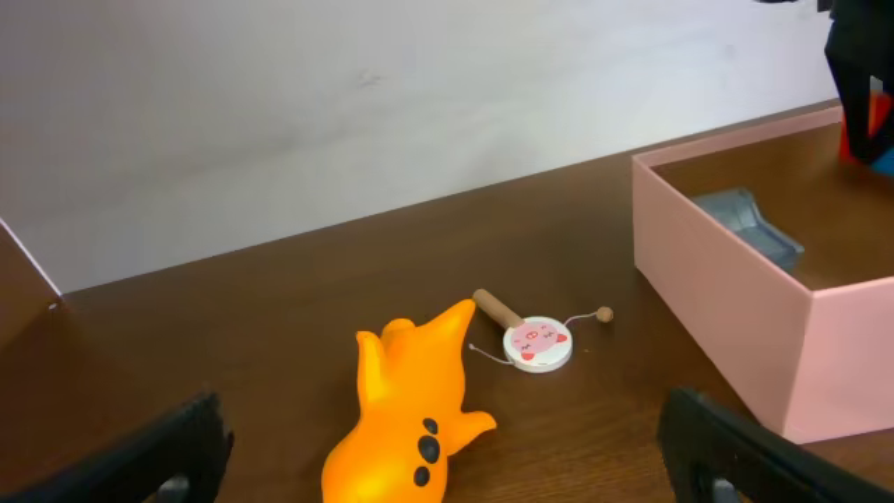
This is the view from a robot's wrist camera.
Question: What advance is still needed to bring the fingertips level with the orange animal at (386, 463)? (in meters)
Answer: Approx. 0.076 meters.

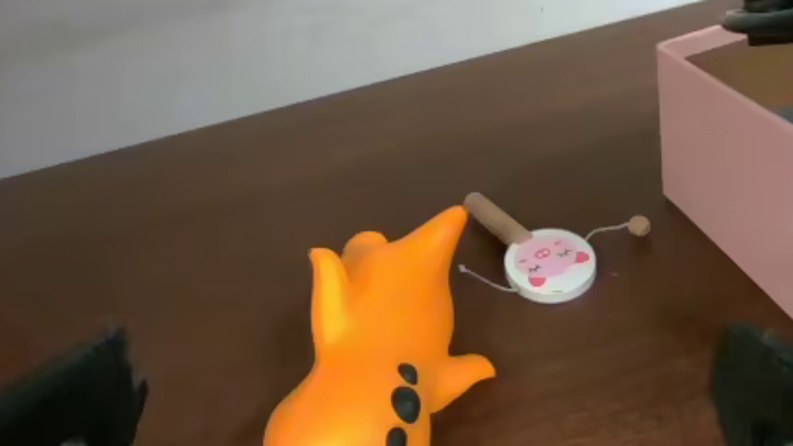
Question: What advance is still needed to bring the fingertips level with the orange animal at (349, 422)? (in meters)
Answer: Approx. 0.076 meters.

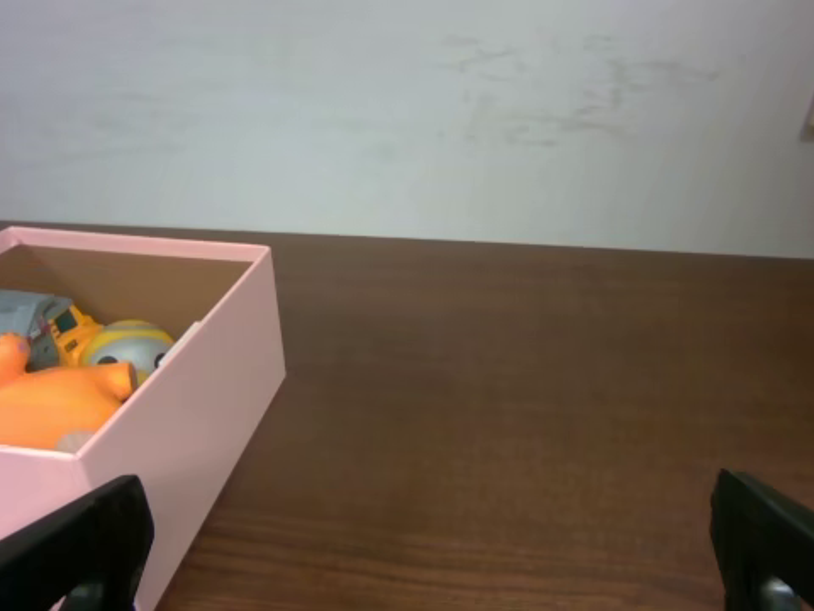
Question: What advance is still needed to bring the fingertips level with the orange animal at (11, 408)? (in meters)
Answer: Approx. 0.150 meters.

